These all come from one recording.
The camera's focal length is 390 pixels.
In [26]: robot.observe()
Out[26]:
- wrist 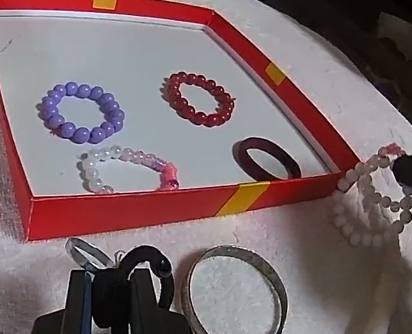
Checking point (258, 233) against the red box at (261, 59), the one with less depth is point (258, 233).
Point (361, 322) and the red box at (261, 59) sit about 27.4 centimetres from each other.
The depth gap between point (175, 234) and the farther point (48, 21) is 11.6 centimetres.
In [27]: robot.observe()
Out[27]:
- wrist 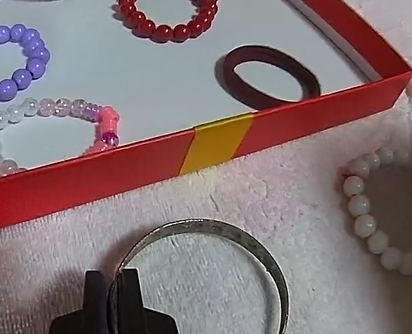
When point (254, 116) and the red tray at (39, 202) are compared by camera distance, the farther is point (254, 116).
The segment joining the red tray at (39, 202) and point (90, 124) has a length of 4.6 centimetres.
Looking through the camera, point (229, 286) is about 13.6 centimetres away.
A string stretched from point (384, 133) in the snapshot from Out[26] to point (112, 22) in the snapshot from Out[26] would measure 37.4 centimetres.
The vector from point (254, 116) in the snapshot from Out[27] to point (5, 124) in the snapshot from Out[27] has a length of 10.3 centimetres.
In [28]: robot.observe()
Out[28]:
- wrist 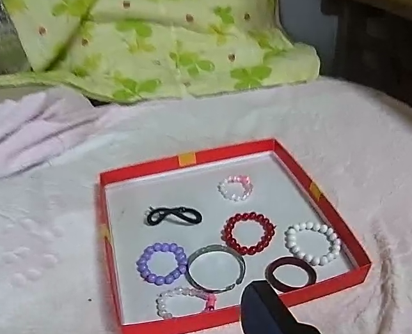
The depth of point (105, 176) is 53.5 centimetres.
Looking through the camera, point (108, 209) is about 50.1 centimetres away.
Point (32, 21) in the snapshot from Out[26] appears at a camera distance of 32.2 centimetres.
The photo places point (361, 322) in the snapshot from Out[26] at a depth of 22.7 centimetres.
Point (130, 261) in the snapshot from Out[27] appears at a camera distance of 13.4 centimetres.
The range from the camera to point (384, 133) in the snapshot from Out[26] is 49.9 centimetres.
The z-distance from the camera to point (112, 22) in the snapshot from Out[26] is 37.5 centimetres.
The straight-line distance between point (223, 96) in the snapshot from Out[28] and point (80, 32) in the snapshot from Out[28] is 43.0 centimetres.
